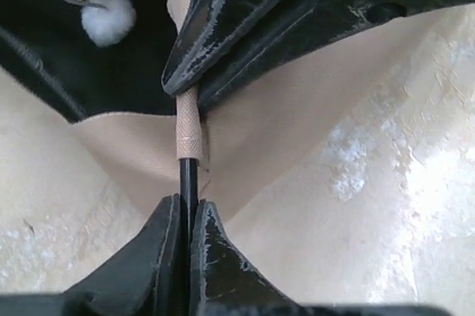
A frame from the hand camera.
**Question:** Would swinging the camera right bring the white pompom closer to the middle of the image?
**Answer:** no

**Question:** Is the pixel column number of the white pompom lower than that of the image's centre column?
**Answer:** yes

